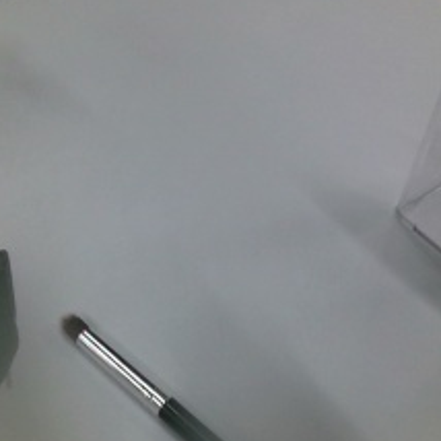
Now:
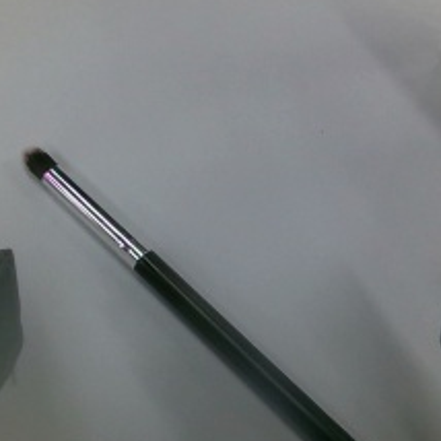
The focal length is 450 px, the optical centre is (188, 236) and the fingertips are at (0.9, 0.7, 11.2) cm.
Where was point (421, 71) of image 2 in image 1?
[379, 233]
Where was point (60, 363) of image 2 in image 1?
out of view
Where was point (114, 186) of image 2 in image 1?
[138, 342]
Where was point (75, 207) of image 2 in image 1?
[105, 363]
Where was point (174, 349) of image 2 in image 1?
out of view
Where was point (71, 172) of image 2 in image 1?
[101, 333]
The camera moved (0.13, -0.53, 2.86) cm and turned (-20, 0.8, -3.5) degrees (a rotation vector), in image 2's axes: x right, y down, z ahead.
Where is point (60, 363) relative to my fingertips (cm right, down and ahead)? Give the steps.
Match in image 1: out of view, so can't triangulate
Estimated depth ~ 12.4 cm
Right of the camera = (x - centre x) * depth / focal length = (60 - 188) * 12.4 / 450 = -3.5 cm
Down from the camera = (y - centre y) * depth / focal length = (363 - 236) * 12.4 / 450 = 3.5 cm
Offset = (right, down, depth) - fingertips = (-3.5, 3.5, 12.4) - (0.9, 0.7, 11.2) = (-4.4, 2.8, 1.2) cm
Would the fingertips close on that exact spot? no
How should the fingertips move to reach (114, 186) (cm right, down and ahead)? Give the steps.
Match in image 1: (138, 342)
Lens distortion: small
Without the rotation = (138, 342) rotated by (20, -0.8, 3.5) degrees = (131, 180)
Parallax in x = 131 - 114 = 17 px
Pixels from centre = 131 - 188 = -57 px
Depth = (focal length * move right - pixels from centre * move ahead) / parallax = (450 * 0.13 - (-57) * 2.86) / 17 = (58.5 - (-163.02)) / 17 = 221.52 / 17 = 13.0 cm
Right of the camera = (x - centre x) * depth / focal length = (114 - 188) * 13.0 / 450 = -2.1 cm
Down from the camera = (y - centre y) * depth / focal length = (186 - 236) * 13.0 / 450 = -1.4 cm
Offset = (right, down, depth) - fingertips = (-2.1, -1.4, 13.0) - (0.9, 0.7, 11.2) = (-3.0, -2.1, 1.8) cm
Would the fingertips close on that exact spot? no
